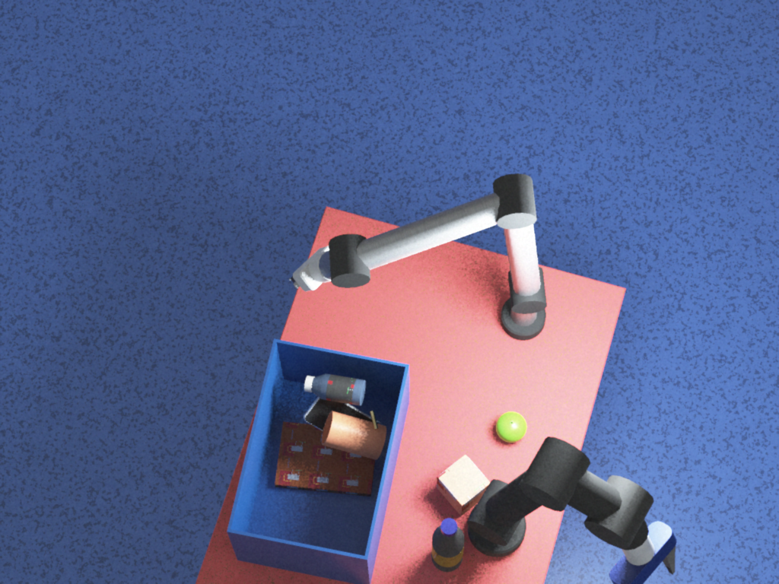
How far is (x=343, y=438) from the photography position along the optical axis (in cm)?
357.3

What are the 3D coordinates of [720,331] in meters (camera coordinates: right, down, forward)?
(0.801, 0.095, 4.597)

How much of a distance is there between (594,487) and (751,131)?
188.8 centimetres

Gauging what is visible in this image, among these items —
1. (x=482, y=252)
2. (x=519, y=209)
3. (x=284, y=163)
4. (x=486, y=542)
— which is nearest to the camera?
(x=519, y=209)

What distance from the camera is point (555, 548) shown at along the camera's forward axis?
4.41 meters

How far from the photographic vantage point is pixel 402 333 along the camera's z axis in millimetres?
3805

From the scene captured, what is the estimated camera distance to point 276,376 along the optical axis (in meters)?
3.66

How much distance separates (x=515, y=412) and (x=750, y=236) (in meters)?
1.24

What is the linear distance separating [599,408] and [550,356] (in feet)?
2.56

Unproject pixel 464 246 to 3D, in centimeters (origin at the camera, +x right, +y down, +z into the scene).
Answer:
(15.3, -9.2, 387.3)

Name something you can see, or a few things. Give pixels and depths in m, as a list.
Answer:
- mug (353, 435): 3.576 m
- book (320, 464): 3.684 m

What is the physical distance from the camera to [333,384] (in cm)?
356.6

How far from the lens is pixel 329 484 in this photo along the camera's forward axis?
3.67 metres

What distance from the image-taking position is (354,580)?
3.59 metres

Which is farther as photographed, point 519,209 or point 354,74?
point 354,74

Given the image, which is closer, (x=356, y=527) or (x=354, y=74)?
(x=356, y=527)

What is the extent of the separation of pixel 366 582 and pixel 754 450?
4.223 feet

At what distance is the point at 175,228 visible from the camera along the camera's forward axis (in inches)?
185.64
